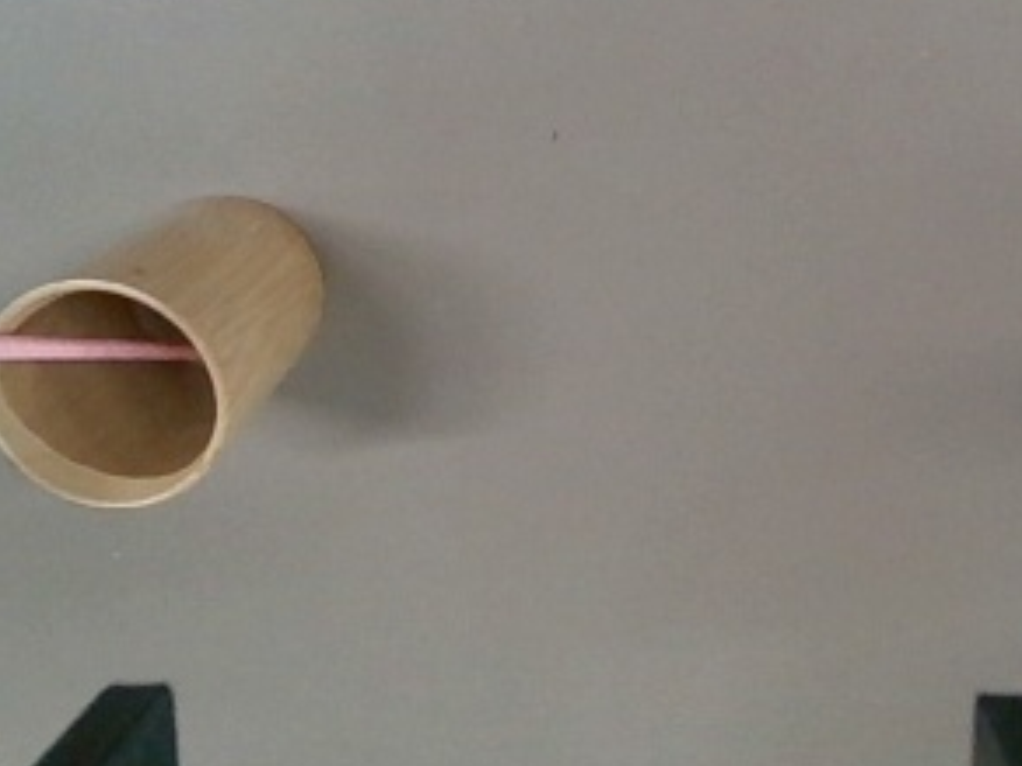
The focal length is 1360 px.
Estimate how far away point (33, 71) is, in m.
0.538
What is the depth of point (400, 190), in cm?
54.9
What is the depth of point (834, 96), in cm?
53.9
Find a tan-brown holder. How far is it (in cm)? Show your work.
Location: (113, 435)
Opposite edges: (4, 446), (320, 274)
Span in pixels = sqrt((320 - 4)**2 + (446 - 274)**2) = 360 px
Actual span ~ 13.7 cm
Depth = focal length * actual span / span in pixels = 1360 * 13.7 / 360 = 51.8 cm
